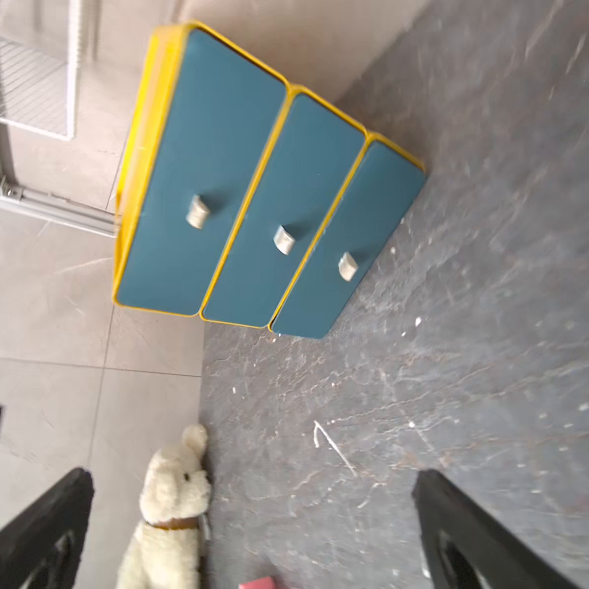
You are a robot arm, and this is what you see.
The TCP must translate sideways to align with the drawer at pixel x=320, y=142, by 42 mm to the right.
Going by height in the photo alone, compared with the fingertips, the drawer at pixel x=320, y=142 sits higher.
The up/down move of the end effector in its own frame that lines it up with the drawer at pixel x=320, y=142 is 74 mm up.
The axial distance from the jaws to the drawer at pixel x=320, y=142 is 195 mm.
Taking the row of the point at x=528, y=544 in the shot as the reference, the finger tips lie above it.
